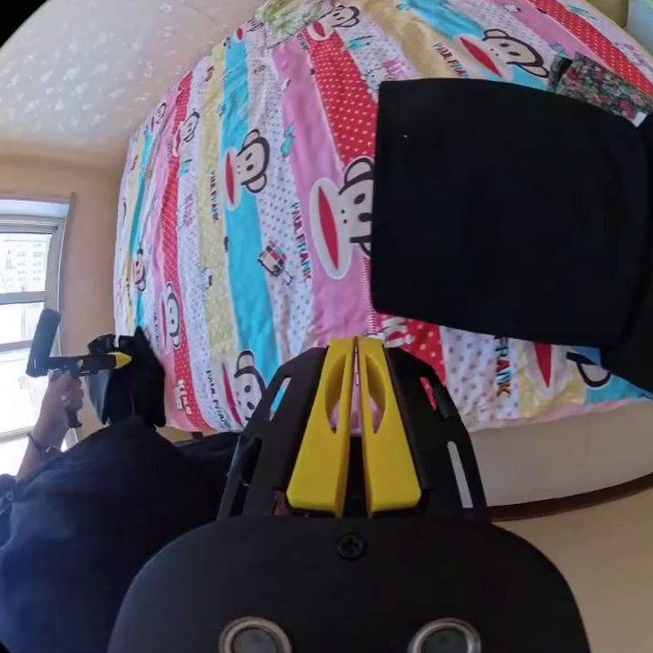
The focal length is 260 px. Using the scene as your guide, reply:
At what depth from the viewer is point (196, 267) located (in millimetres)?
605

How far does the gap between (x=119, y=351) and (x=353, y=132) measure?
90.5 centimetres

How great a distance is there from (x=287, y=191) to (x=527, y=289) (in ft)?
1.423

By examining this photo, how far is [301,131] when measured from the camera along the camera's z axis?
438 millimetres

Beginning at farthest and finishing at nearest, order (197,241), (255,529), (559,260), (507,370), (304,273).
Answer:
1. (197,241)
2. (304,273)
3. (507,370)
4. (559,260)
5. (255,529)

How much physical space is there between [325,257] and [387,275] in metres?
0.170

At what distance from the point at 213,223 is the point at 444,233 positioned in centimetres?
53.9

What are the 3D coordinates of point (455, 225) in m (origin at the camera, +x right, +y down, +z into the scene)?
(0.127, -0.104, 0.229)

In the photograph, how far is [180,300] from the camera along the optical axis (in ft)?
2.126

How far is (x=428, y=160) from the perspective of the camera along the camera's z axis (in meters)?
0.224

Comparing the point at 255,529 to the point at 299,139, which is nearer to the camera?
the point at 255,529

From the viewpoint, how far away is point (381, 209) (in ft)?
0.839

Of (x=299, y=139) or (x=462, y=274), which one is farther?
(x=299, y=139)

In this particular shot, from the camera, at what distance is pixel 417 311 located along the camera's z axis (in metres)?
0.270

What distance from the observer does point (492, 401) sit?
0.959 feet

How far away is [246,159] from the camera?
0.518 m

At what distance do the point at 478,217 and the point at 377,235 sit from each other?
0.107 metres

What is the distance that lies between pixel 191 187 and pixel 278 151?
32.7 centimetres

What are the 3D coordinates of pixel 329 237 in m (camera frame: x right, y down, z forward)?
(0.003, -0.146, 0.412)

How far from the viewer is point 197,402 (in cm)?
61.8

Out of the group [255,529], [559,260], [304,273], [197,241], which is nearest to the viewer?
[255,529]

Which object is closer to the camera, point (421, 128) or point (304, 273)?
point (421, 128)

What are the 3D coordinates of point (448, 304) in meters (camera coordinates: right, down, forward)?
(0.128, -0.025, 0.253)
